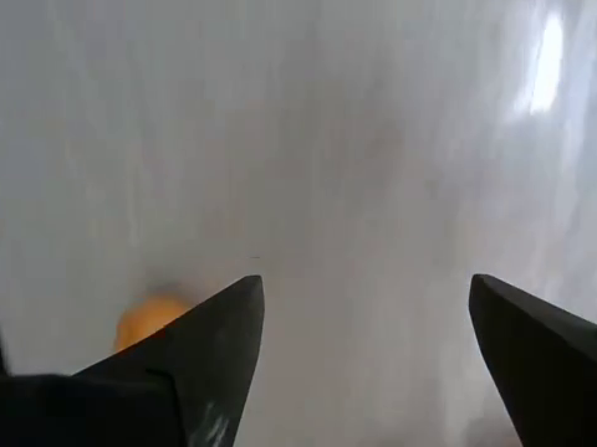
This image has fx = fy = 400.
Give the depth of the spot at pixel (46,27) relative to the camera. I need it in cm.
26.9
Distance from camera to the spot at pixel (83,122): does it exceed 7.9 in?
Yes
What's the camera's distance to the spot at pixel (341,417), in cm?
28.0
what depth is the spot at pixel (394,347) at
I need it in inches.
10.0
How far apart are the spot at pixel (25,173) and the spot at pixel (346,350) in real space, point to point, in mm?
262
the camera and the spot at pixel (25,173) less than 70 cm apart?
Yes
